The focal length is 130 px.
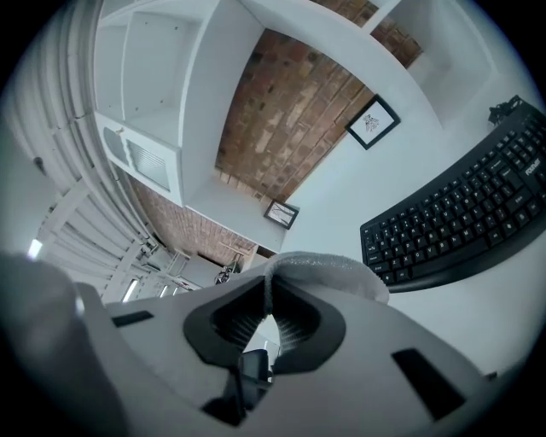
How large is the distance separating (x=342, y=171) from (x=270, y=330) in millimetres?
646

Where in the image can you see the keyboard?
(460, 212)

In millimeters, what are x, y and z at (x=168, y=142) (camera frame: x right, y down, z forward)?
(-318, -221, 309)

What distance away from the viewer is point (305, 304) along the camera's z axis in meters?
0.066

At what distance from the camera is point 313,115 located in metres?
0.422

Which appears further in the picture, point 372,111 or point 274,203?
point 274,203

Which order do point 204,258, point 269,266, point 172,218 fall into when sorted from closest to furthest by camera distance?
1. point 269,266
2. point 172,218
3. point 204,258

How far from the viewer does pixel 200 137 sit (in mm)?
376

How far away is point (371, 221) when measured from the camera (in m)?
0.227

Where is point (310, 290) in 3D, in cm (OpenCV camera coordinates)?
(2.6, 5.2, 7.8)

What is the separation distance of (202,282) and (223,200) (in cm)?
213.7

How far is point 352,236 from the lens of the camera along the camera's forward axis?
11.00 inches

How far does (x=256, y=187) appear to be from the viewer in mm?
770

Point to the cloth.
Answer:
(325, 270)

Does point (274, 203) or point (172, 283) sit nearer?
point (274, 203)

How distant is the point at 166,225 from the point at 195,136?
2.102 meters

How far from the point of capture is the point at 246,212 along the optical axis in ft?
2.199

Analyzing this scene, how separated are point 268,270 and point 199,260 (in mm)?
2699

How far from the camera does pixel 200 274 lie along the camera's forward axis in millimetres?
2094
